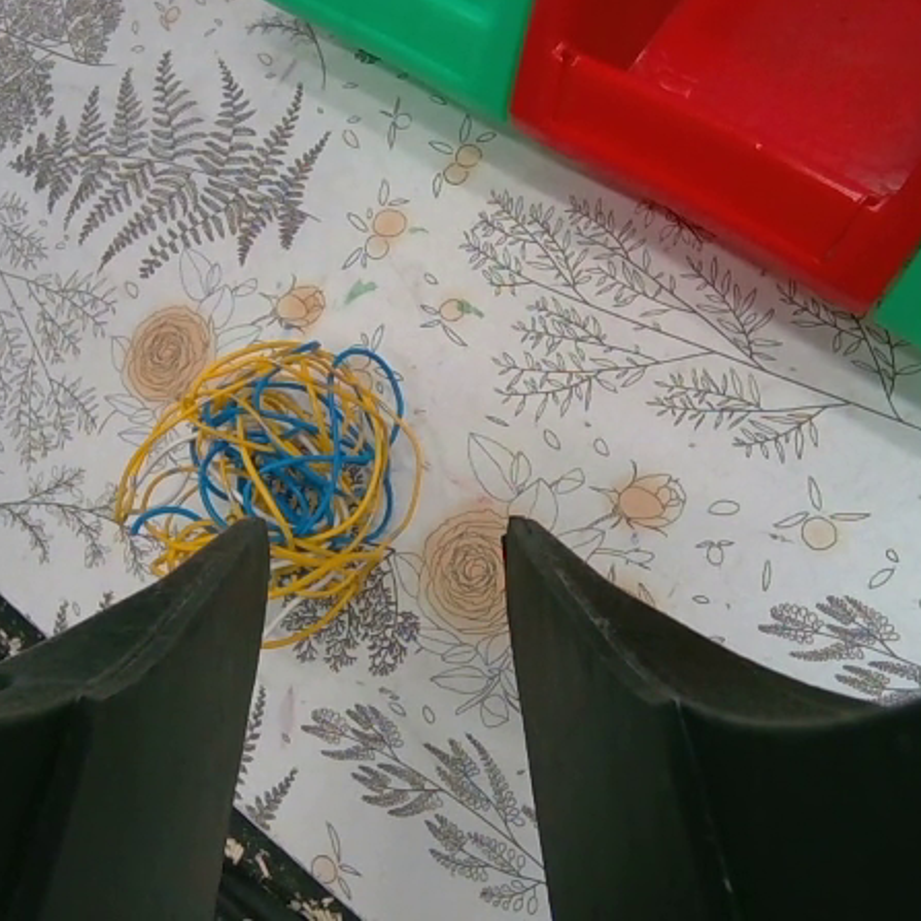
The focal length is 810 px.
Tell me how far into the scene the red plastic bin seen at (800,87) sits, measured from the camera.
Around 25.3 cm.
Horizontal alignment with the red plastic bin requires moving which way, left or right?
Right.
